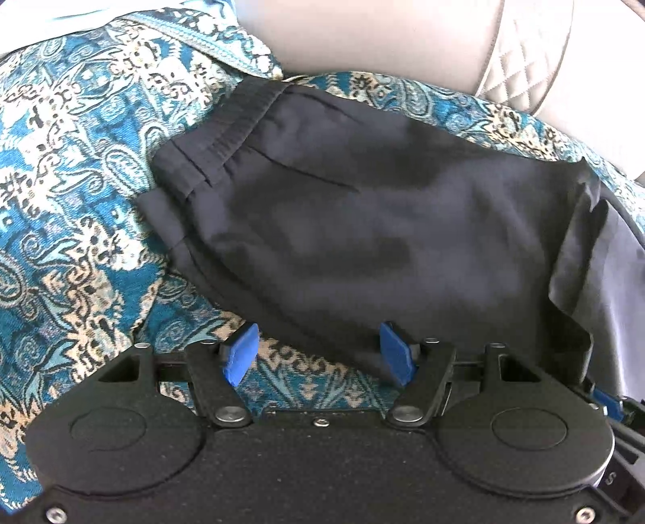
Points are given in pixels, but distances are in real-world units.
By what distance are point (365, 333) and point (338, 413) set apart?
4.42 inches

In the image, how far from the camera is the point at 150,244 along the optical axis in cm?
20.7

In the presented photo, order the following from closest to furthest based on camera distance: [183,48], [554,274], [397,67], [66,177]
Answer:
[66,177] < [554,274] < [183,48] < [397,67]

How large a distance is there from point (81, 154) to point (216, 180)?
0.110 meters

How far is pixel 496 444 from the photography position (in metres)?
0.046

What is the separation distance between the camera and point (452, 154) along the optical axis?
21.2 centimetres

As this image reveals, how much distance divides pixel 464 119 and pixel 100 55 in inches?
14.11

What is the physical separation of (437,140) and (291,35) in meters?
0.195

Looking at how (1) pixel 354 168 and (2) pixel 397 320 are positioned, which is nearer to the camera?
(2) pixel 397 320

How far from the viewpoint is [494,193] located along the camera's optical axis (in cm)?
19.9

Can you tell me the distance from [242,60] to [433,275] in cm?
26.7

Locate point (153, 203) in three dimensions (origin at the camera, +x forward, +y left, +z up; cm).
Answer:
(19.1, 12.0, 4.0)

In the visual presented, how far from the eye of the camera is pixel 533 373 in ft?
0.229

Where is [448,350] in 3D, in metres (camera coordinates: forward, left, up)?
(0.093, -0.044, -0.031)

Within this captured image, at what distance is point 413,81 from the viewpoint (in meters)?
0.267

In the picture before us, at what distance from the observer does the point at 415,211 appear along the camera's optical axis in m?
0.197

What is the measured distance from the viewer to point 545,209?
19.7cm

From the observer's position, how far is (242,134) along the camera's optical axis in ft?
0.717

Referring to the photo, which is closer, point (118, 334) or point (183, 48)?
point (118, 334)

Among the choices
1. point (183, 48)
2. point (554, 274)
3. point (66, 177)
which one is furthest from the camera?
point (183, 48)

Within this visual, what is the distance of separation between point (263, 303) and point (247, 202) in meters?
0.072

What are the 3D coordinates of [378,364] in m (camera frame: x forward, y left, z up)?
(0.165, -0.034, -0.061)

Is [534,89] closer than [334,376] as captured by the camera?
No
